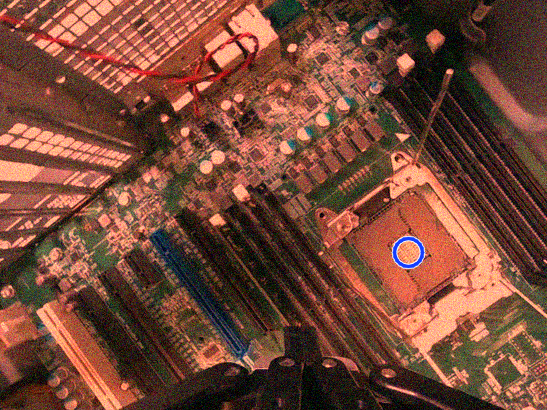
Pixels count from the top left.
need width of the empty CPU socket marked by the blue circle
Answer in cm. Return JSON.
{"estimate_cm": 5}
